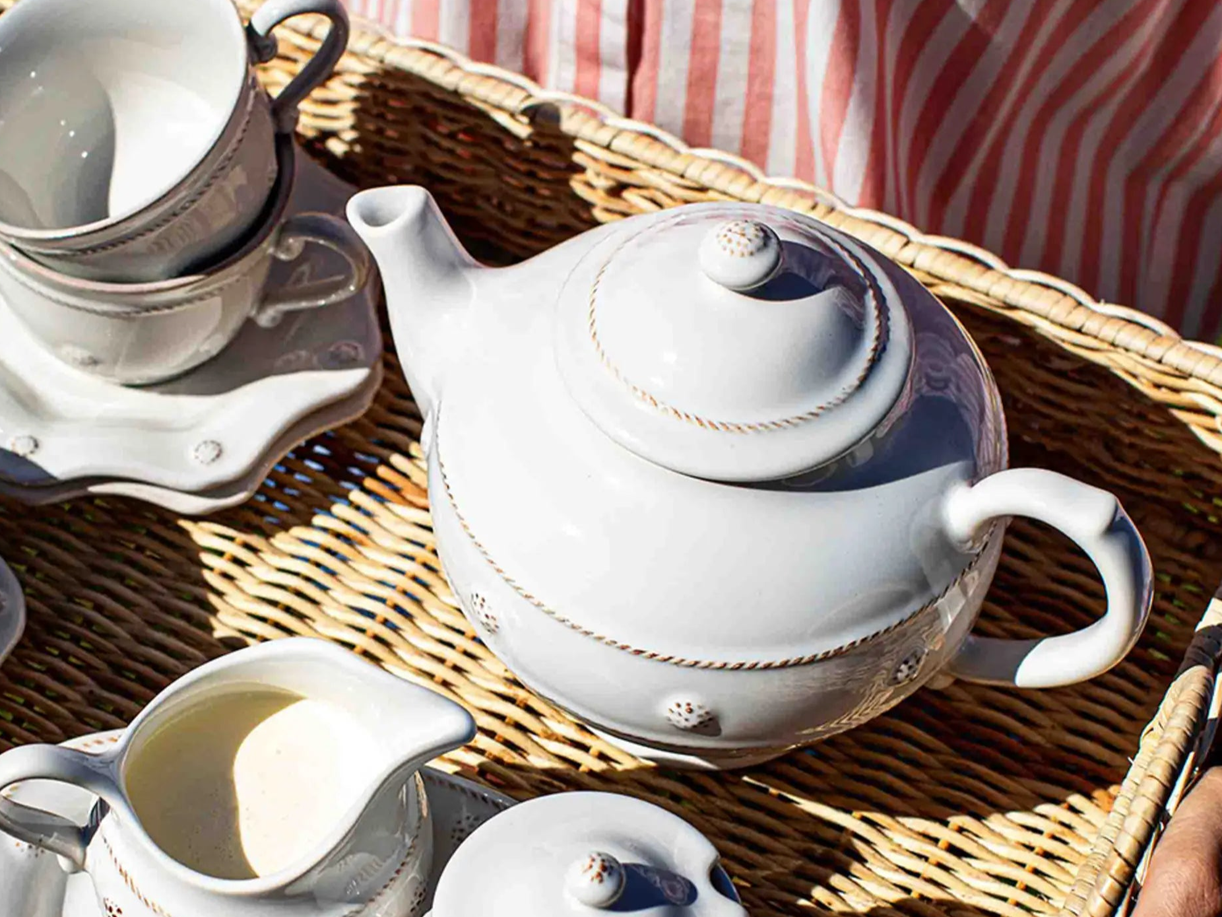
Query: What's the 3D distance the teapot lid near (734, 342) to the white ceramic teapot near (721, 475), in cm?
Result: about 3.5 centimetres
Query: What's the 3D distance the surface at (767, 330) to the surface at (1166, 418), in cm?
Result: about 23.0 centimetres
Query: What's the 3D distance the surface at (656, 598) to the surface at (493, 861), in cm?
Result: about 8.6 centimetres
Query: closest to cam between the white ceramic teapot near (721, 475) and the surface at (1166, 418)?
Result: the white ceramic teapot near (721, 475)
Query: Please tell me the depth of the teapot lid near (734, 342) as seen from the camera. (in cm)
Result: about 73.1 centimetres
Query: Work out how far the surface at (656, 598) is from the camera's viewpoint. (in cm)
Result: about 75.9 centimetres
